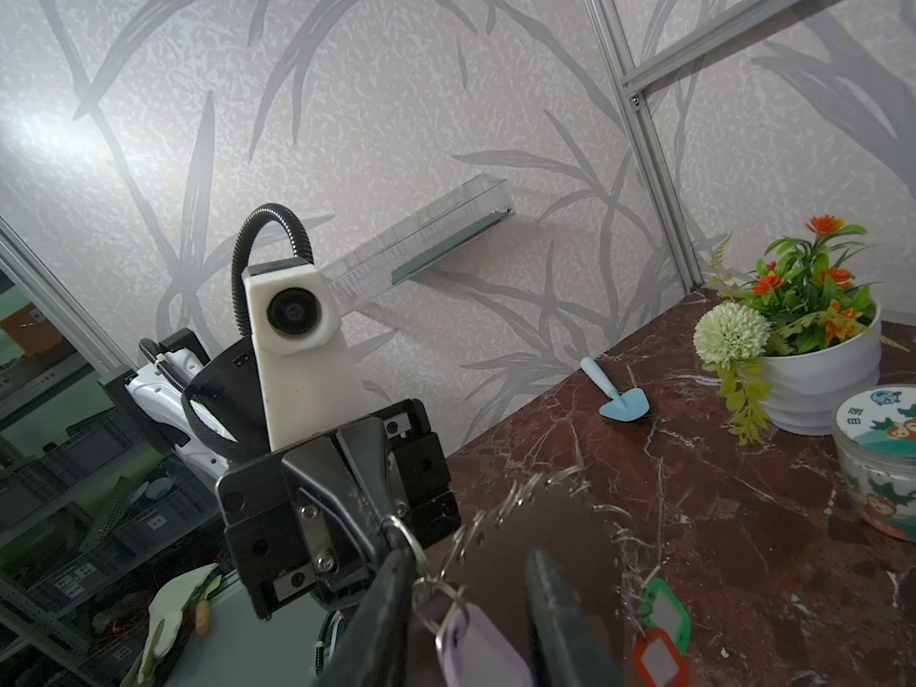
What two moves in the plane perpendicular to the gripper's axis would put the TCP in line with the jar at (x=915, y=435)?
right by 34 cm, then down by 10 cm
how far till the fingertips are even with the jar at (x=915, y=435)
about 17 cm
